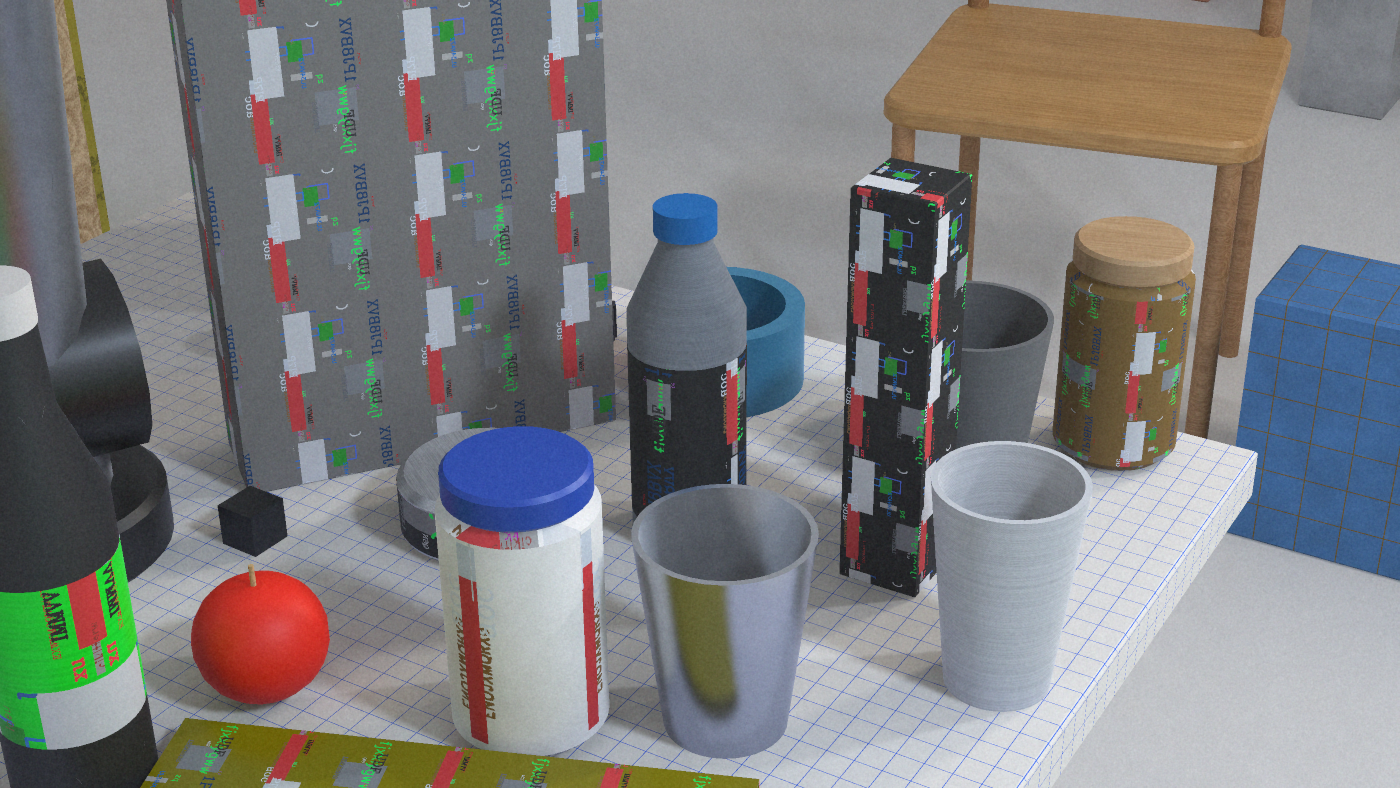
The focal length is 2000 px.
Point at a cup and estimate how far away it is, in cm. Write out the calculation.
Pixel: (1005, 567)
Opposite edges: (1012, 441), (1012, 710)
Apparent span = 710 - 441 = 269 px
True span ≈ 11.7 cm
Distance = focal length · true span / apparent span = 2000 · 11.7 / 269 = 87.0 cm
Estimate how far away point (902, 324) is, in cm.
89.0
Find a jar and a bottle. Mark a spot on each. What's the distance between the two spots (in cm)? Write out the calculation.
Jar: at (1124, 342), depth ≈ 101.2 cm
Bottle: at (686, 359), depth ≈ 93.1 cm
Difference across the image ≈ 22.1 cm
Depth difference = 101.2 - 93.1 = 8.1 cm
Straight-line distance = √(difference across the image² + depth difference²) = √(22.1² + 8.1²) = 23.5 cm
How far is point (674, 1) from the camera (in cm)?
420.0
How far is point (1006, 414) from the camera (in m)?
0.977
